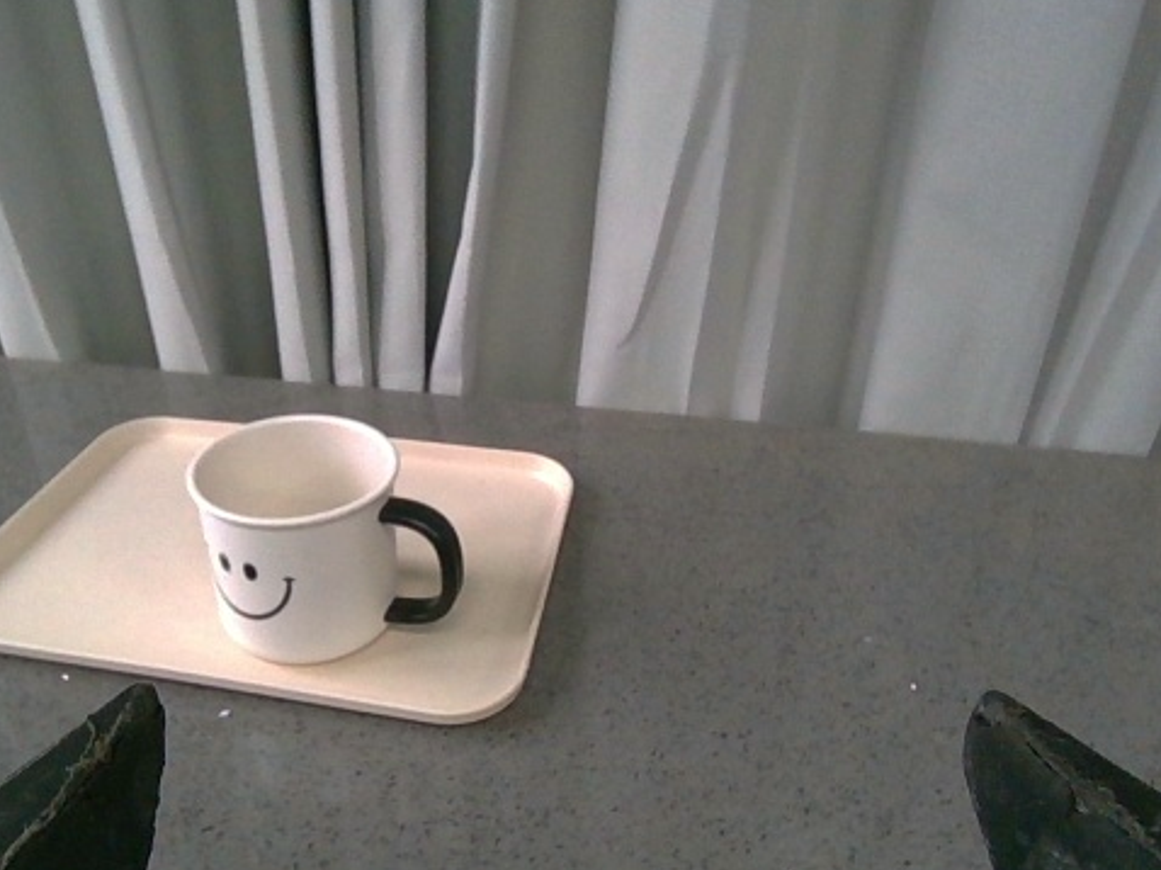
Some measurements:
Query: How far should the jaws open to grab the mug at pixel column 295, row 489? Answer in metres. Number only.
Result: 0.098
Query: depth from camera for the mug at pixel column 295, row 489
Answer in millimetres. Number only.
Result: 482
